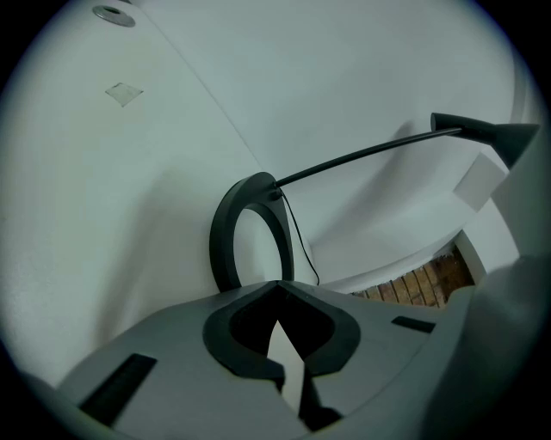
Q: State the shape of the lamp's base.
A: A ring
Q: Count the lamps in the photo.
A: One
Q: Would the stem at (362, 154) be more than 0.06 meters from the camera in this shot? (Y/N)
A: Y
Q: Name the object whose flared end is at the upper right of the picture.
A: A black desk lamp
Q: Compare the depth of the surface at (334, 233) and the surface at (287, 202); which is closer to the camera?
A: The surface at (287, 202)
